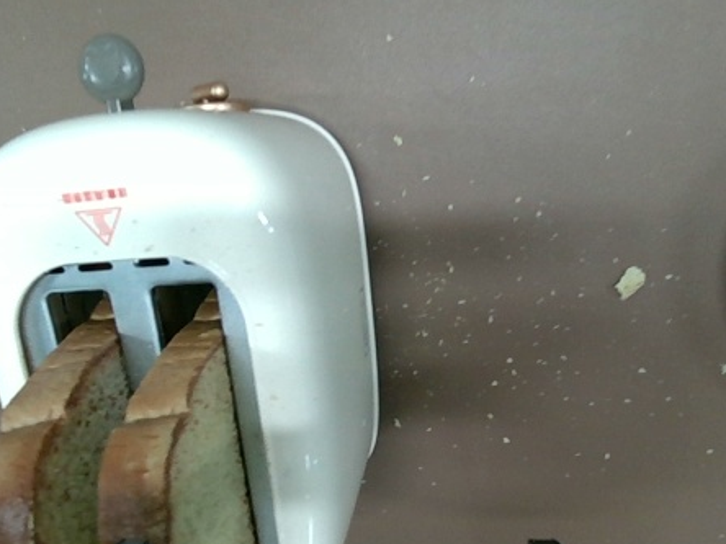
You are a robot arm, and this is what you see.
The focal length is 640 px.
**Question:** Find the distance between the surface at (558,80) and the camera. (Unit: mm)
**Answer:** 351 millimetres

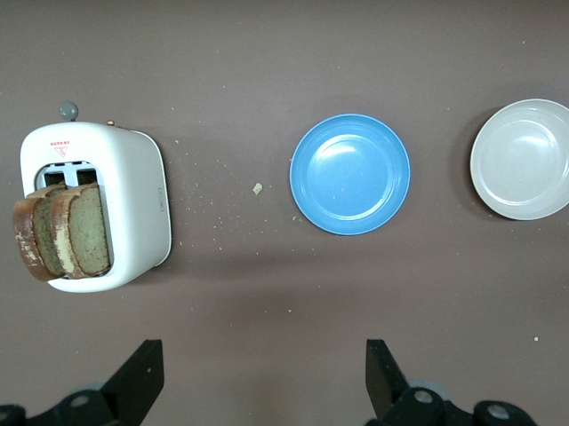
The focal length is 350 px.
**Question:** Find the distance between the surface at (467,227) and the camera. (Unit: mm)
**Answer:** 604 millimetres

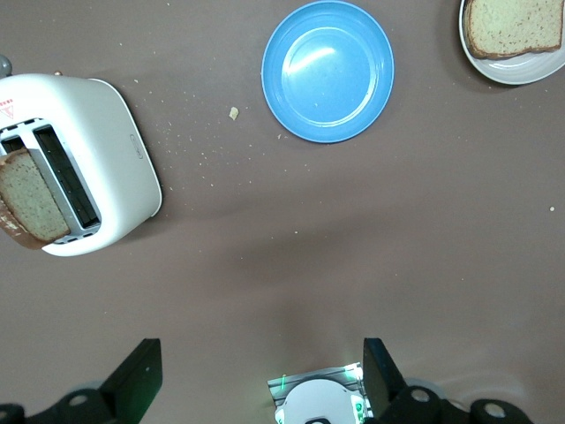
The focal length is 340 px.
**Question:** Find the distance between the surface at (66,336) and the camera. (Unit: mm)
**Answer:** 672 millimetres

